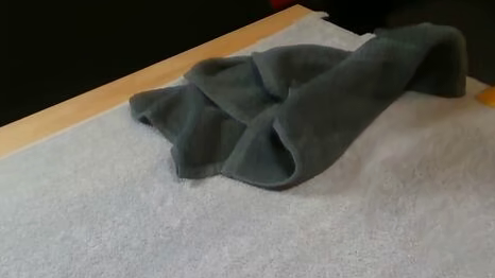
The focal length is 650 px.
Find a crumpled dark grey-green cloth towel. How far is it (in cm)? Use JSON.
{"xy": [299, 105], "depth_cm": 61.4}
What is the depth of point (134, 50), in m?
0.954
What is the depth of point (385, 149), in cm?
64.4
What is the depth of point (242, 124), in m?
0.655
